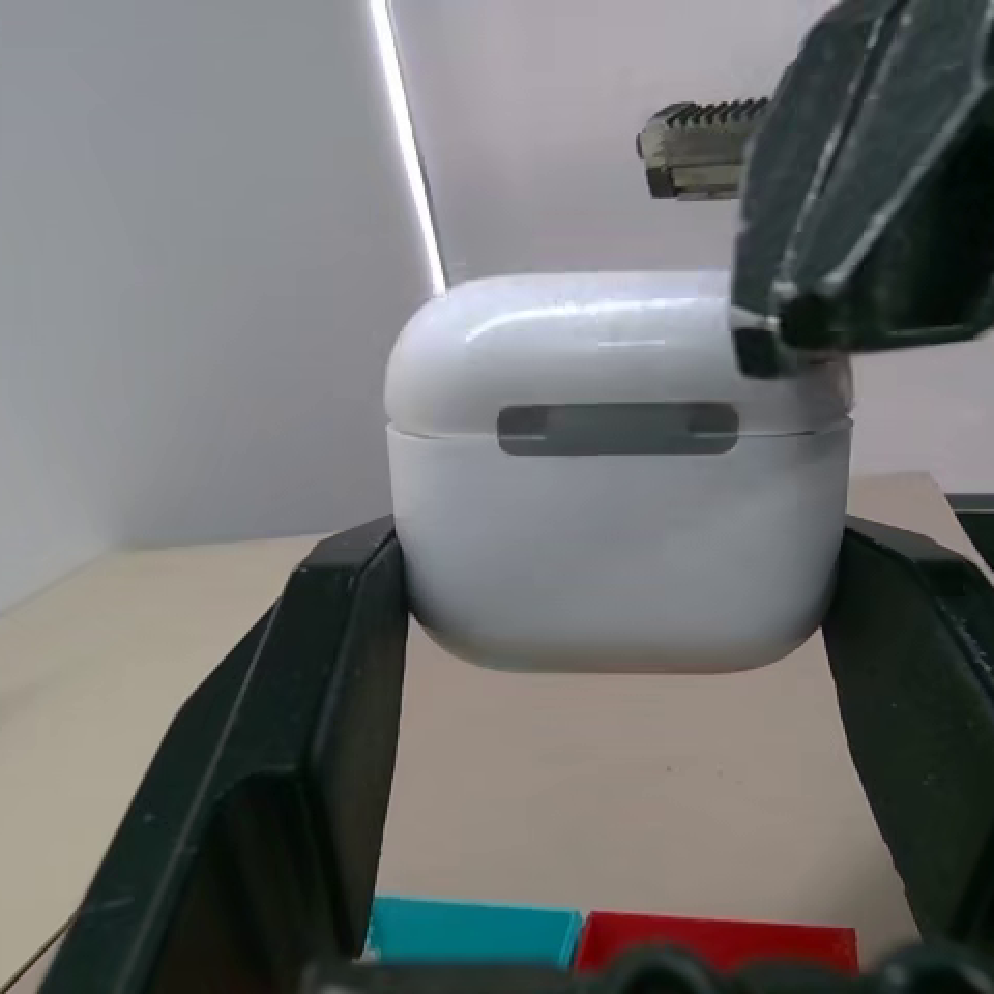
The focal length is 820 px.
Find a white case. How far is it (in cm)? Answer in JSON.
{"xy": [614, 475], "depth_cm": 7.9}
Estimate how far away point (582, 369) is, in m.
0.08
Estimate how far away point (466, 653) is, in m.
0.09
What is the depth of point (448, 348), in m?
0.08
